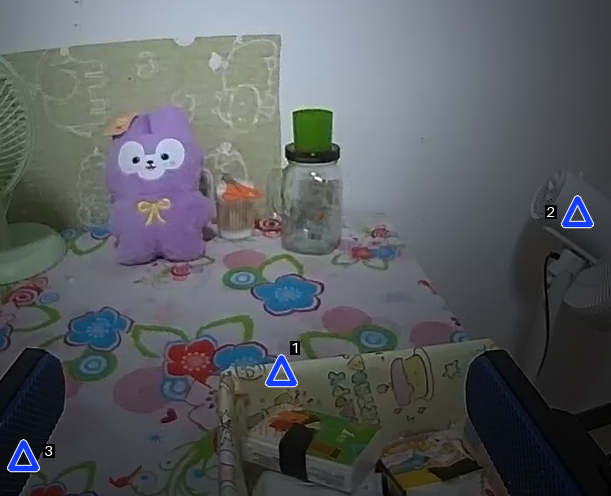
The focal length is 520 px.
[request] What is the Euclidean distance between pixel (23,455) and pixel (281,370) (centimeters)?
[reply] 26.4
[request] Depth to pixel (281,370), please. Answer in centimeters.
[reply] 33.9
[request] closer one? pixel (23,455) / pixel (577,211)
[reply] pixel (23,455)
